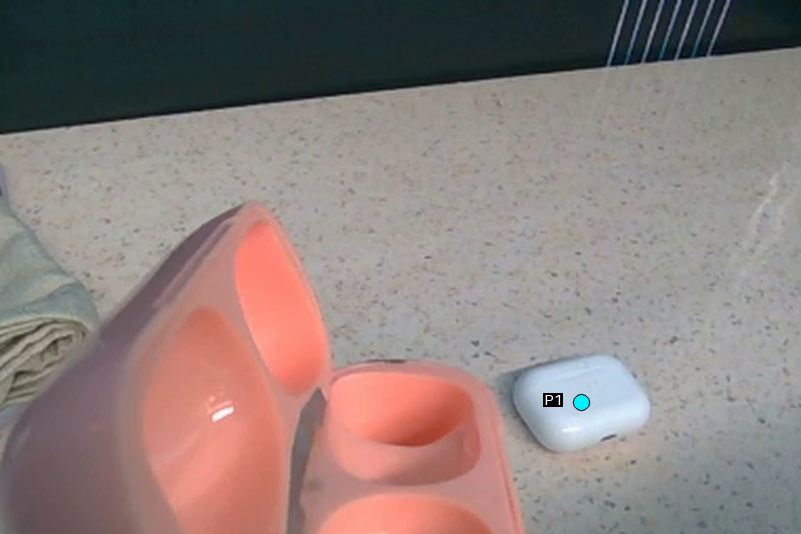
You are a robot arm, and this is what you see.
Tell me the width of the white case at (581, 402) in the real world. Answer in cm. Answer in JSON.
{"estimate_cm": 4}
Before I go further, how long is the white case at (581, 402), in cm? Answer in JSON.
{"estimate_cm": 6}
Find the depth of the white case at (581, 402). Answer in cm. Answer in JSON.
{"estimate_cm": 37}
